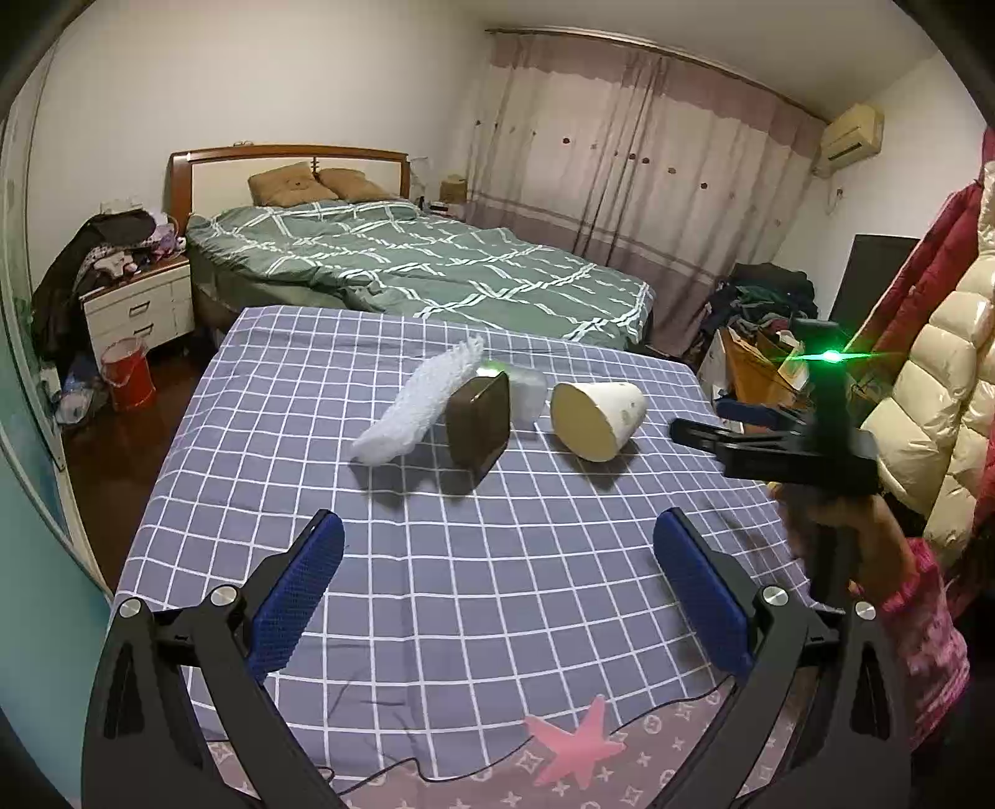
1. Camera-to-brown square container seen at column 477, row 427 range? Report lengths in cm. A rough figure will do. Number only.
28
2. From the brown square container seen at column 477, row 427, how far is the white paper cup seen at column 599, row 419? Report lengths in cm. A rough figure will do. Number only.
11
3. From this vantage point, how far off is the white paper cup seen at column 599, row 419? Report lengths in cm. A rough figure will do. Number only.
32
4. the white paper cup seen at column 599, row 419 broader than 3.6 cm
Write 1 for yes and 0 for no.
1
